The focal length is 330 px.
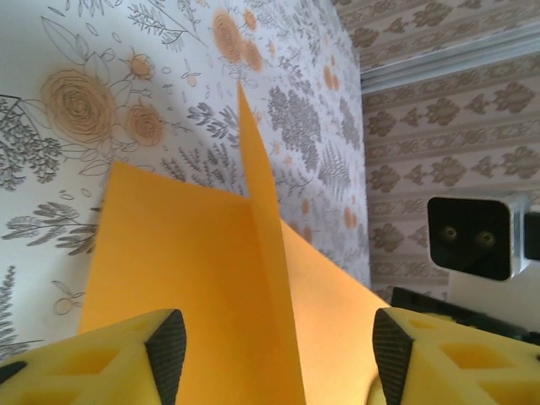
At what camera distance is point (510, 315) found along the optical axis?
167 millimetres

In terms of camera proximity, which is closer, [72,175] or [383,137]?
[72,175]

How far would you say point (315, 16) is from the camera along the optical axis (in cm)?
51.9

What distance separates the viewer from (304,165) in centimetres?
43.0

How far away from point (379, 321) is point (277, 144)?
299 millimetres

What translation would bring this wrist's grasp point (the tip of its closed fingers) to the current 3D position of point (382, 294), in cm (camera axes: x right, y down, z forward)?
(24.6, 17.3, 64.6)

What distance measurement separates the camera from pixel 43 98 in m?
0.16

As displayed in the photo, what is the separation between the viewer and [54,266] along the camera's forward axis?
0.16 m

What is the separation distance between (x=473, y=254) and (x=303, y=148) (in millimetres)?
291

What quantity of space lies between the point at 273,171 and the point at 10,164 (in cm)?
24.3

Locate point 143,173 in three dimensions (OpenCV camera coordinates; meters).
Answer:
(-0.082, -0.019, 0.209)

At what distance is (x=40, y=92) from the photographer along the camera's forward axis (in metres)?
0.16

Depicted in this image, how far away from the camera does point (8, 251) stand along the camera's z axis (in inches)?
5.62

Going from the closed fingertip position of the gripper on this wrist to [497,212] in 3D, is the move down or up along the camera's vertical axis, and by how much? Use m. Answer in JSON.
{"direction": "up", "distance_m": 0.030}

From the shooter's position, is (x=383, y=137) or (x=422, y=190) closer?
(x=422, y=190)

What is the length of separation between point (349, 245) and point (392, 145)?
1.130 ft

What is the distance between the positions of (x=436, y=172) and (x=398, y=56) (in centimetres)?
28.7

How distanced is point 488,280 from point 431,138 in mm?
651

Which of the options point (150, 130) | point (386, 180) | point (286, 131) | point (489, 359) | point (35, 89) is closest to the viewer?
point (489, 359)

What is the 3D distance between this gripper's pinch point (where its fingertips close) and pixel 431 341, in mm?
41

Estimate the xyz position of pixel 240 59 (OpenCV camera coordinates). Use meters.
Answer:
(-0.032, -0.139, 0.318)

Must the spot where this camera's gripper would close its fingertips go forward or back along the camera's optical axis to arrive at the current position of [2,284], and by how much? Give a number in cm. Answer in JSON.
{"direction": "forward", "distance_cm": 4.6}

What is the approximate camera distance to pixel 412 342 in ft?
0.23

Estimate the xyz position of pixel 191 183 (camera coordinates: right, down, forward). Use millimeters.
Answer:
(-61, -15, 245)

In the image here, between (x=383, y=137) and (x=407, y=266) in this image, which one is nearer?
(x=407, y=266)

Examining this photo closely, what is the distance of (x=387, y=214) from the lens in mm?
767

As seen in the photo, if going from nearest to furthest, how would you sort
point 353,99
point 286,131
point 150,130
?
point 150,130
point 286,131
point 353,99
